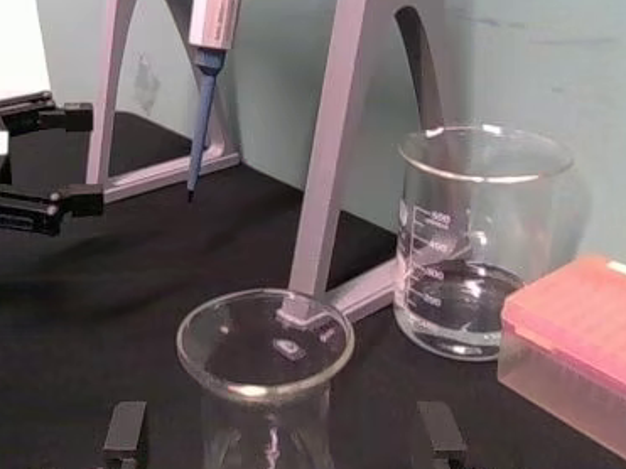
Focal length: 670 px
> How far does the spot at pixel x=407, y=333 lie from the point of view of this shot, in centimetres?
Around 42.0 centimetres
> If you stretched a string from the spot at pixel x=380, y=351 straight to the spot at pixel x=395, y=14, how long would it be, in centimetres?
Around 20.2 centimetres
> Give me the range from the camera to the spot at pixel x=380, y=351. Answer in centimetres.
Around 41.3 centimetres
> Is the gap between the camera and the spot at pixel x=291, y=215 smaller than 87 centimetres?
Yes
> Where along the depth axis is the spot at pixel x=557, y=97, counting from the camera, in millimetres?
Around 415 millimetres
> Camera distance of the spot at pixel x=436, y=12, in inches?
Around 15.4 inches
